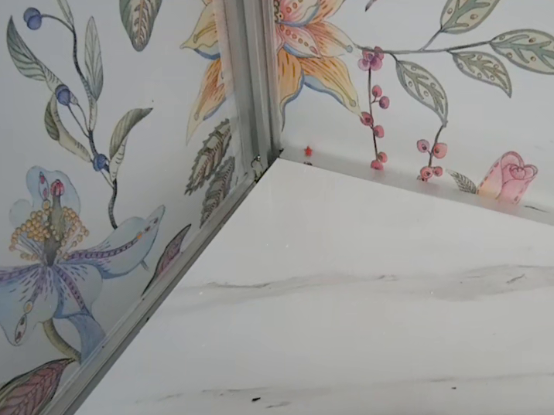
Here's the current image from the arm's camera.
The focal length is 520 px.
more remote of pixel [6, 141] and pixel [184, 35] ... Pixel [184, 35]
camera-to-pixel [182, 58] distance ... 49.7 cm
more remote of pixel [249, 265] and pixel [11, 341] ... Pixel [249, 265]
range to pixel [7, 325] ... 39.1 cm
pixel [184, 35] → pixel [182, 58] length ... 1.8 cm
